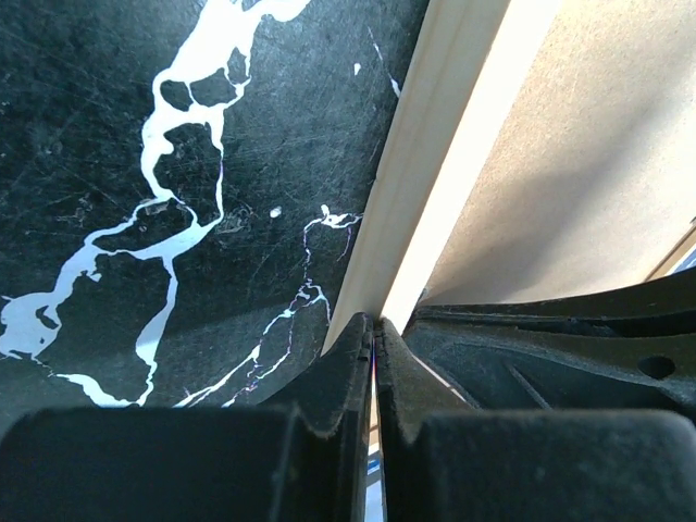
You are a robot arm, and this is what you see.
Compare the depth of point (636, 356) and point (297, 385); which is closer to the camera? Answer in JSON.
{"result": "point (297, 385)"}
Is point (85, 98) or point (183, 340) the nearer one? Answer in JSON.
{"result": "point (85, 98)"}
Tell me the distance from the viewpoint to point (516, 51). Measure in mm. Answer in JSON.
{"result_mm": 97}
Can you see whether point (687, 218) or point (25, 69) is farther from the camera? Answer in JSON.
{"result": "point (687, 218)"}
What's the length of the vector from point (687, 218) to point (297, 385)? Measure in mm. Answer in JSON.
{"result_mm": 306}
